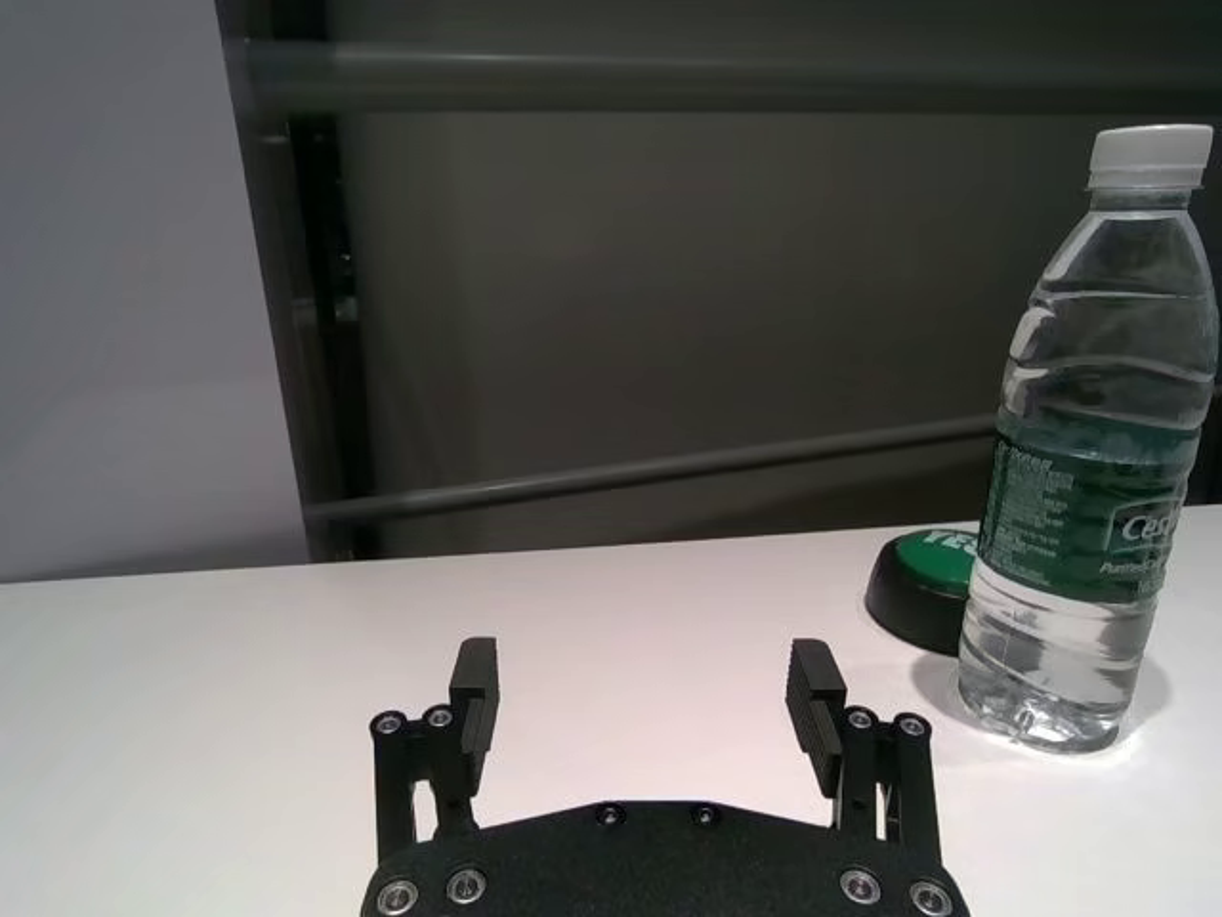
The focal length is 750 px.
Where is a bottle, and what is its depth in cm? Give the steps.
Position in the image: (1114, 348)
Edge pixels: (1028, 743), (1164, 127)
Size in pixels = √((1164 - 1028)² + (743 - 127)²) = 631 px
Actual size ≈ 22.7 cm
Distance from the camera = focal length · actual size / size in pixels = 750 · 22.7 / 631 = 27.0 cm
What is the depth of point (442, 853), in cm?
10.2
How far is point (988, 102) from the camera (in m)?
0.682
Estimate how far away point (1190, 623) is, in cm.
37.7
